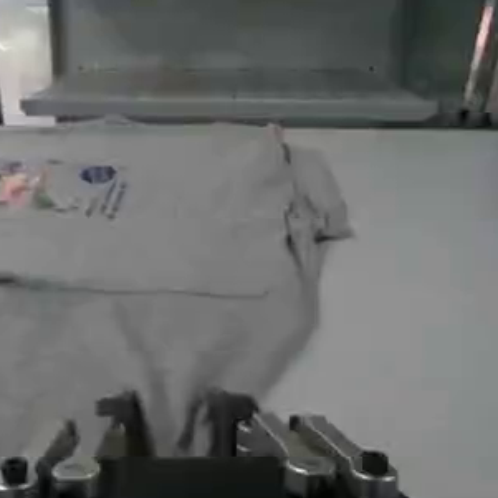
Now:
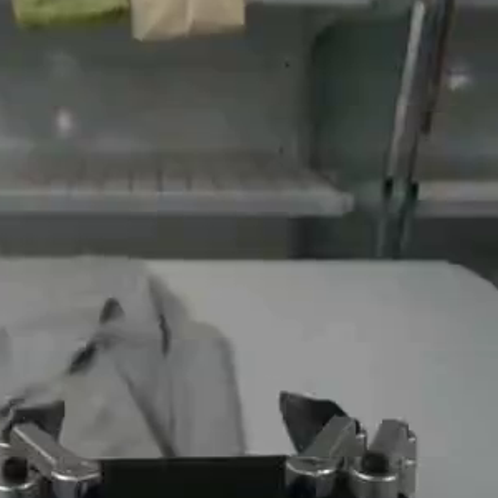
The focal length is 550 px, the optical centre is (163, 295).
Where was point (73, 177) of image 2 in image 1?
[184, 88]
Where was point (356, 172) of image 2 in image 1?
[441, 84]
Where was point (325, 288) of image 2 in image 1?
[398, 144]
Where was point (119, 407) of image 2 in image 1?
[261, 185]
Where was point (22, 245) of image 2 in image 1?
hidden
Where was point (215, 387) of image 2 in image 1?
[319, 181]
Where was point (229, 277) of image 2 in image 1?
[326, 137]
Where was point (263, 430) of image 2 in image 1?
[350, 196]
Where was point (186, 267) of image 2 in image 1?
[294, 131]
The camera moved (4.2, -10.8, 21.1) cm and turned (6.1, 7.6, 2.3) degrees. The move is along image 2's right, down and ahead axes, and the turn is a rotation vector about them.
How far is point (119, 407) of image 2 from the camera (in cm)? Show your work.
Match in image 1: (261, 185)
Lens distortion: small
Corrected for the turn = (261, 185) rotated by (-6.1, -7.6, -2.3) degrees = (183, 244)
Disparity in y = 244 − 407 = -163 px
Pixels from centre = 244 − 295 = -51 px
Depth = (focal length × move down − pixels from centre × move ahead) ÷ disparity = (550 × (-10.8) − (-51) × 21.1) ÷ (-163) = (-5940 − (-1076.1)) ÷ (-163) = -4863.9 ÷ (-163) = 29.8 cm
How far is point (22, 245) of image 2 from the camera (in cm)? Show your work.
Match in image 1: hidden, so can't triangulate
Estimated depth ≈ 141.4 cm
